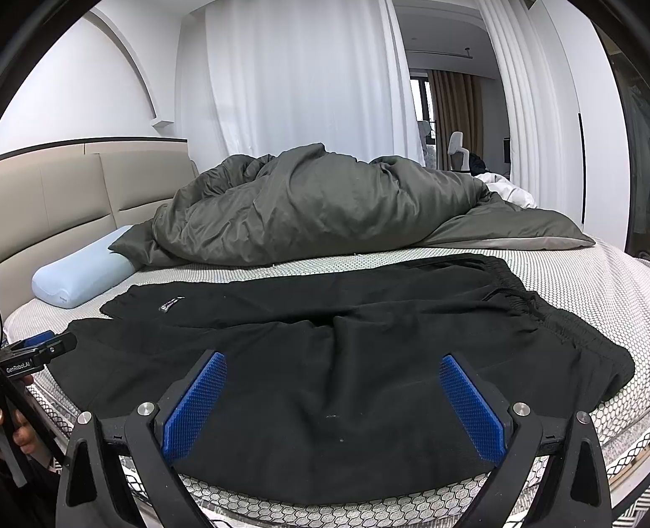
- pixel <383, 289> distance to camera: 44.6 centimeters
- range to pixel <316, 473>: 13.5 centimeters
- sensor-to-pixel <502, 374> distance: 17.8 centimeters
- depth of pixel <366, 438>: 15.4 centimeters
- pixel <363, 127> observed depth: 190.2 centimeters
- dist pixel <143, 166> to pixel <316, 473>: 195.8 centimeters
